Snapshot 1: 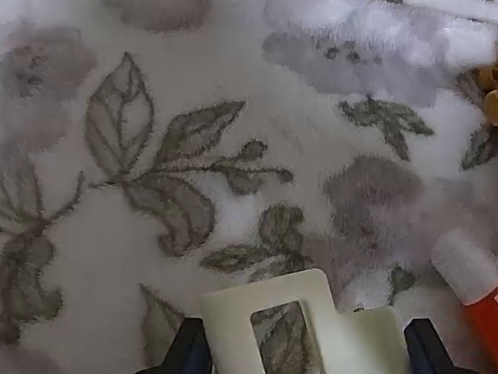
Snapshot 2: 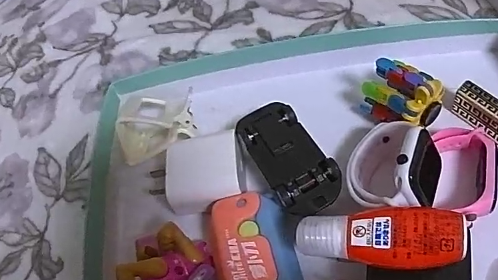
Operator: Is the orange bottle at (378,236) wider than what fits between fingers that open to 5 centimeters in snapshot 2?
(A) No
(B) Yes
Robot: A
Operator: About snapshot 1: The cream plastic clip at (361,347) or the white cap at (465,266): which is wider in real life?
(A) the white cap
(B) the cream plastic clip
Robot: B
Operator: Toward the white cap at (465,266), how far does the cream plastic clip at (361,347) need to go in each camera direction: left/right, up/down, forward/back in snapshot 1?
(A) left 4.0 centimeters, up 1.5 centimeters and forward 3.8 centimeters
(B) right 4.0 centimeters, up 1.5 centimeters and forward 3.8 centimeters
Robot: B
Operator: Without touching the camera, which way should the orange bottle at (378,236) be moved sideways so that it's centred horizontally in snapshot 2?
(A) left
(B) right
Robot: A
